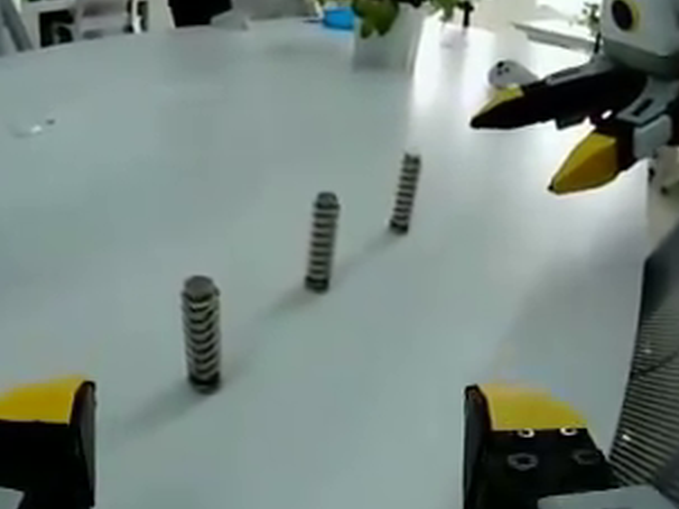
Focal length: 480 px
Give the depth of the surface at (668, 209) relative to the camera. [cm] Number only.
240.8
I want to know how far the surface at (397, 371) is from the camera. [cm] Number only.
23.1
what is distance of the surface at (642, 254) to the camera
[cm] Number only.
34.1
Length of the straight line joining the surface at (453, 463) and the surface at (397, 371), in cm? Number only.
5.9
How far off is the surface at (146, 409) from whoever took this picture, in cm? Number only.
19.2
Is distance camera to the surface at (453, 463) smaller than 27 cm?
yes
